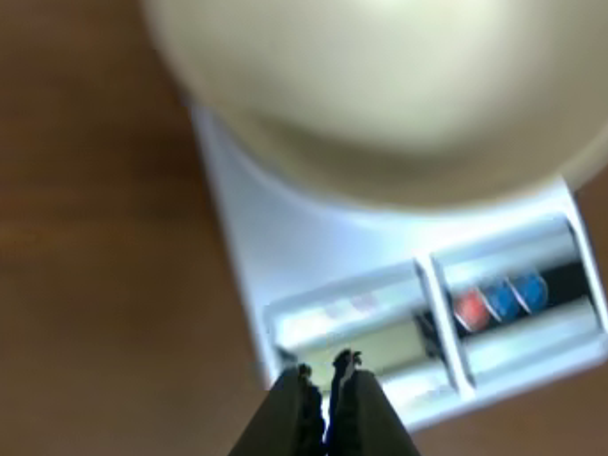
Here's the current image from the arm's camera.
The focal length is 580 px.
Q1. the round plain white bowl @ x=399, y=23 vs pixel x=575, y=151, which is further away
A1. The round plain white bowl @ x=399, y=23.

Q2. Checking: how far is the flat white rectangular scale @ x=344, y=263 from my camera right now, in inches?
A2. 9.3 in.

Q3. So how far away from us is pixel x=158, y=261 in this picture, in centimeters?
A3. 25.0 cm.

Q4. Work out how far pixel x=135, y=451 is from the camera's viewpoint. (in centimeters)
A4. 23.5 cm.

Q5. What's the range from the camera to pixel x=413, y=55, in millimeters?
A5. 241 mm.

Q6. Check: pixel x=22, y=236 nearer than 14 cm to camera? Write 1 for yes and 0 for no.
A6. 0

